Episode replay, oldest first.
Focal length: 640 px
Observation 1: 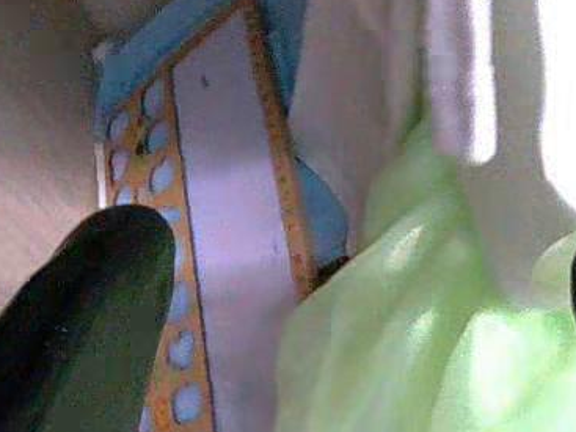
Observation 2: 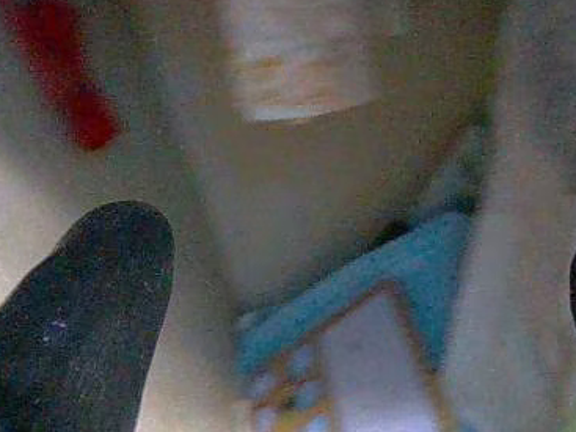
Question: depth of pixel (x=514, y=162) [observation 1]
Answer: 5.2 inches.

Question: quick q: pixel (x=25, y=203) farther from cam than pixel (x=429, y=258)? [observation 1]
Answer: Yep.

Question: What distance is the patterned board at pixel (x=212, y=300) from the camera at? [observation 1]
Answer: 17.8 inches.

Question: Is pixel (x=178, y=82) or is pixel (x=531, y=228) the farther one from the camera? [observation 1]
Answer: Pixel (x=178, y=82).

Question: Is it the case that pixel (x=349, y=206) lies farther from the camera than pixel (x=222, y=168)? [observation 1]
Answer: Nope.

